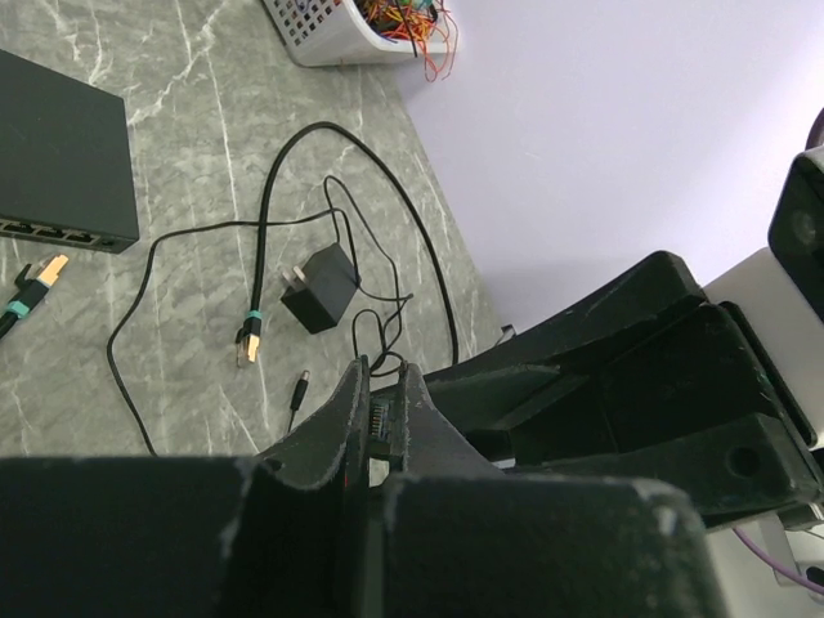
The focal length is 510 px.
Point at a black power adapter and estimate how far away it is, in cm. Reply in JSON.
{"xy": [318, 295], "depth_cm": 41.4}
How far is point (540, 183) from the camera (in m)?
0.755
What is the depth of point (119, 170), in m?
0.305
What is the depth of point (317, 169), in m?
0.521
